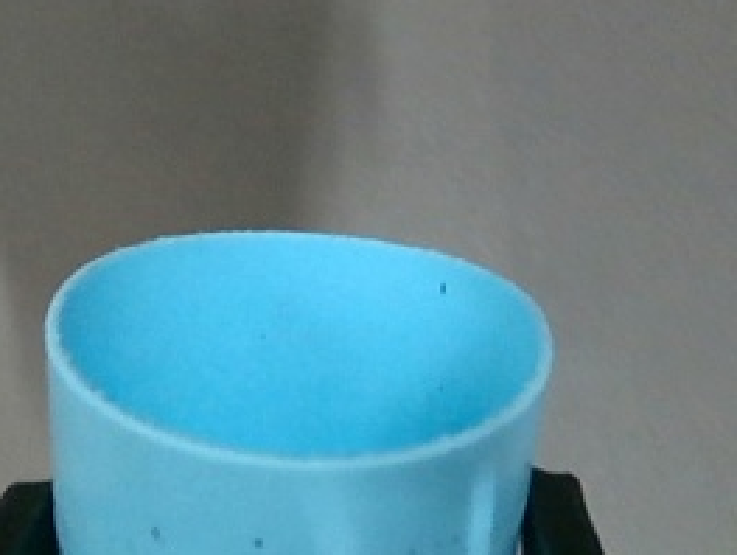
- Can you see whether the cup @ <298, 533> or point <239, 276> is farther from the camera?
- Point <239, 276> is more distant.
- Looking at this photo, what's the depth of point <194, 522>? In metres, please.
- It's about 0.129 m away.
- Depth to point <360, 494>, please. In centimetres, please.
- Point <360, 494> sits about 12.7 cm away.
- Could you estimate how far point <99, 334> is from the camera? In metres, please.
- I'd estimate 0.165 m.
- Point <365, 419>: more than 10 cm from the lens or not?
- Yes
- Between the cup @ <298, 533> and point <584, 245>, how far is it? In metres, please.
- My estimate is 0.142 m.
